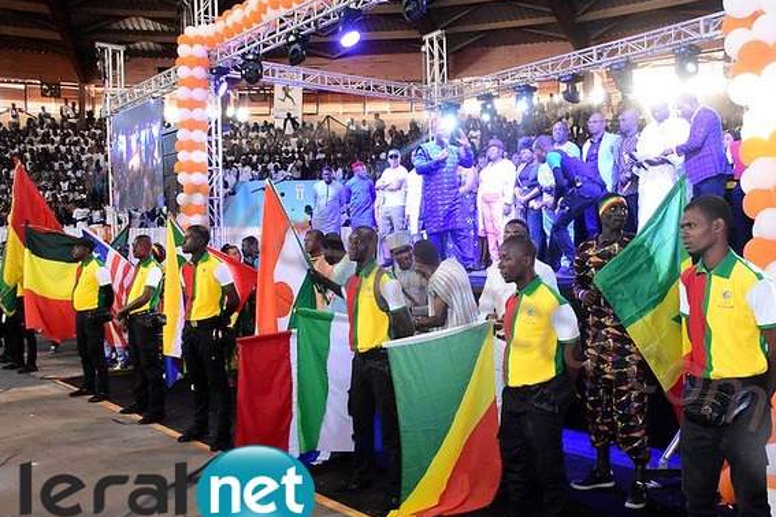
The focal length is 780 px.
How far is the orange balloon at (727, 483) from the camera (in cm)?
466.0
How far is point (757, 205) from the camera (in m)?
4.75
